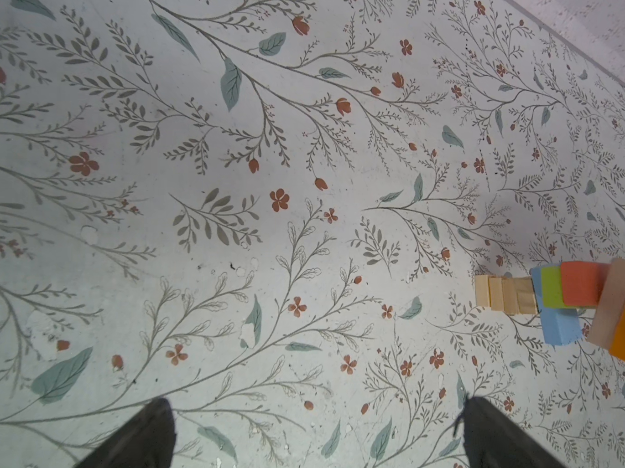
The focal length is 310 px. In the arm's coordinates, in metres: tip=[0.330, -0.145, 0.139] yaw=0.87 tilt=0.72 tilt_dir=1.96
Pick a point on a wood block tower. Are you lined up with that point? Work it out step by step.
Wood block tower: at (579, 290)
Going straight down, the gripper lands at: (246, 347)
Offset right in the picture ≈ 0.221 m
Offset up in the picture ≈ 0.037 m
Picture right, in the arm's axes = (cos(yaw), sin(yaw)) = (cos(0.87), sin(0.87)) = (0.645, 0.764)
Picture up, in the arm's axes = (-sin(yaw), cos(yaw)) = (-0.764, 0.645)
Move = offset right · picture right + offset up · picture up = 0.221 · (0.645, 0.764) + 0.037 · (-0.764, 0.645) = (0.114, 0.193) m
Target = tip + move = (0.330, -0.145) + (0.114, 0.193) = (0.444, 0.048) m
Length of the move = √(0.114² + 0.193²) = 0.224 m
Lined up (within 0.02 m)? 0.224 ≥ 0.02, so no
